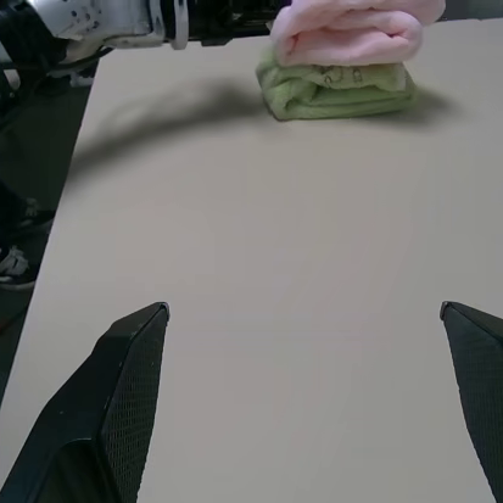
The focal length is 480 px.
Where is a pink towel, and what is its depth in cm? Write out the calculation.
Position in the image: (313, 31)
Edge pixels: (272, 32), (422, 32)
Apparent size = 422 − 272 = 150 px
Physical size ≈ 13.5 cm
Distance from the camera = focal length × physical size ÷ apparent size = 480 × 13.5 ÷ 150 = 43.2 cm
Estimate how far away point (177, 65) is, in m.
0.581
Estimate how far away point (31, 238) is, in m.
1.447
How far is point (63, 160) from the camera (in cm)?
170.7
